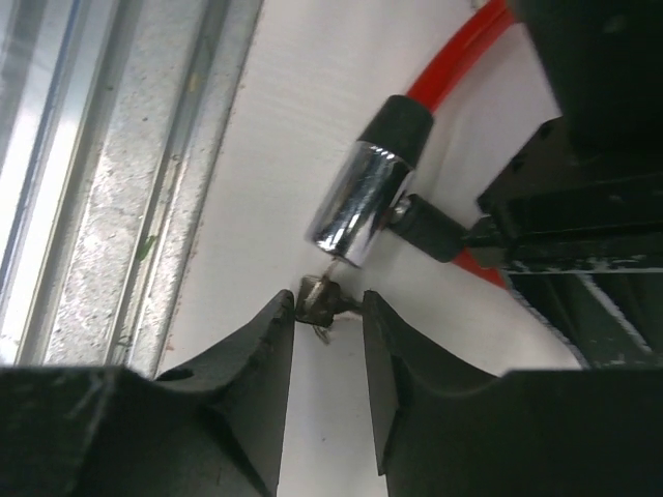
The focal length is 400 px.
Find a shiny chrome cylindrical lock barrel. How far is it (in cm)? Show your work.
Location: (371, 181)
Edges: (331, 255), (417, 103)
Size in pixels = √((417 - 331)² + (255 - 103)²) = 175 px
True size ≈ 6.2 cm
Depth = focal length · true size / size in pixels = 400 · 6.2 / 175 = 14.2 cm
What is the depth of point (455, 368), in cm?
7.8
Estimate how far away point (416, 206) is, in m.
0.148
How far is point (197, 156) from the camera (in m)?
0.151
